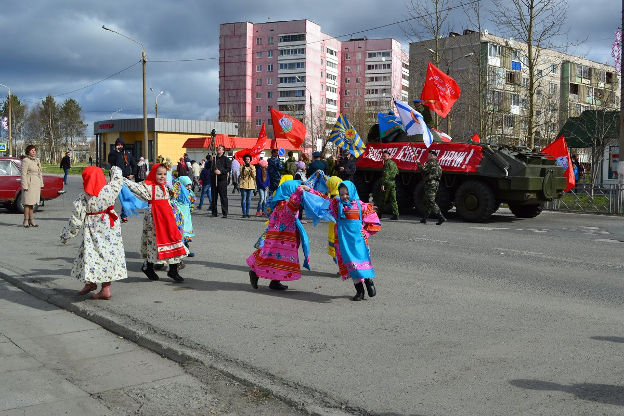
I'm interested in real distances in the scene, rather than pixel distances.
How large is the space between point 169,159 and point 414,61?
20.6 meters

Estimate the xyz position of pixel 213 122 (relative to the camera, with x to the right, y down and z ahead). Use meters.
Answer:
(-10.80, -9.42, 68.62)

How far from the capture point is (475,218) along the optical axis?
1612 cm

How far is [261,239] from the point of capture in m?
8.03

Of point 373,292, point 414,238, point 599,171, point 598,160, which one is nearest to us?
point 373,292

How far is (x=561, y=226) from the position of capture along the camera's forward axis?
1552cm

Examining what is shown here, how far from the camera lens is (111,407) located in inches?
168

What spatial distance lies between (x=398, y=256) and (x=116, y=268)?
5151 millimetres

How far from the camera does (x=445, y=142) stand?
56.9ft

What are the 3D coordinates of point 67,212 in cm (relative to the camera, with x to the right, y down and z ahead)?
(-736, 13, 1873)

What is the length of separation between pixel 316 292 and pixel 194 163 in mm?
20855

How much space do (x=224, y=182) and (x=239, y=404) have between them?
13084mm

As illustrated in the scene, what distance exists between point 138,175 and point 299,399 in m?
17.8

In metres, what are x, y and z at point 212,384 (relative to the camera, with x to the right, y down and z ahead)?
(-0.74, 1.33, 4.68)

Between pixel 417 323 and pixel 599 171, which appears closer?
pixel 417 323

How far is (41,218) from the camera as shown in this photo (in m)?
16.9

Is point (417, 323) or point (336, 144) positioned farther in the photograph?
point (336, 144)

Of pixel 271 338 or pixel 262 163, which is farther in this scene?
pixel 262 163

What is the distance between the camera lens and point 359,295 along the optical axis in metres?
7.21

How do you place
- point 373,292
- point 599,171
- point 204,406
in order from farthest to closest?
point 599,171, point 373,292, point 204,406

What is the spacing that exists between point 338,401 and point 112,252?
12.8 feet

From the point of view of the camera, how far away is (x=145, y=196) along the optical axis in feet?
25.5

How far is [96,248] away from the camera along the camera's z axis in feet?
23.0
